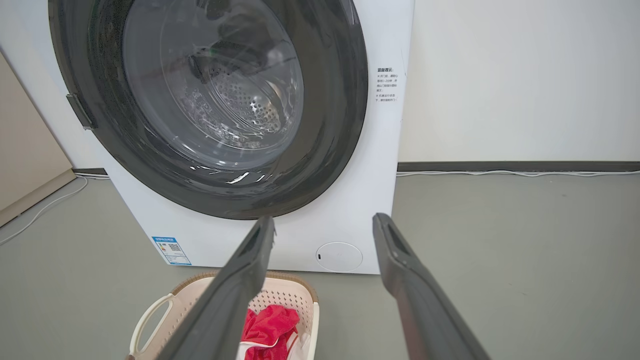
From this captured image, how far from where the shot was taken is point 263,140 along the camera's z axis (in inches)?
18.18

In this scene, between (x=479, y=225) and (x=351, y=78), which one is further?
(x=479, y=225)

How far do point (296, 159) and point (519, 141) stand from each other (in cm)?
84.5

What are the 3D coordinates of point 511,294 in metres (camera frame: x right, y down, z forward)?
(0.431, 0.256, 0.542)

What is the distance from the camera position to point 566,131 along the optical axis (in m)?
0.808

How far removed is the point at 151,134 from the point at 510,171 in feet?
3.619

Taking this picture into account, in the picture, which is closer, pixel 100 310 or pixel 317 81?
pixel 317 81

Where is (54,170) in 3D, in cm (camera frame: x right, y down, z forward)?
(-134.5, -4.8, 119.8)

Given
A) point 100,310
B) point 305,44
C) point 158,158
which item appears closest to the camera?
point 305,44

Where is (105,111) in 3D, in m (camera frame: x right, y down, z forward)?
(-0.376, -0.121, 0.423)

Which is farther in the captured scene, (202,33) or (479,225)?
(479,225)

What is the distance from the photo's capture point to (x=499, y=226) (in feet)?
2.302

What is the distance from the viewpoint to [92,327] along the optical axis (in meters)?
0.585

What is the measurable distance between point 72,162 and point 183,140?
4.358ft

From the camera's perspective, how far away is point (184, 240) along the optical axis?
63.1 centimetres

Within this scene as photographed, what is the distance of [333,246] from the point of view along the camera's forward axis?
0.569 meters

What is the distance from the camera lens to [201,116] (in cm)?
46.5

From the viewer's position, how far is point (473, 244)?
2.177ft

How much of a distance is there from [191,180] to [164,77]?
0.193 meters

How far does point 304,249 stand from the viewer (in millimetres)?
587

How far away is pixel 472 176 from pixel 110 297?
1.200 m

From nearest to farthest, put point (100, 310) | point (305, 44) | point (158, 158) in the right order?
point (305, 44) → point (158, 158) → point (100, 310)

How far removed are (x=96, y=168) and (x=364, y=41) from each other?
155.3 cm
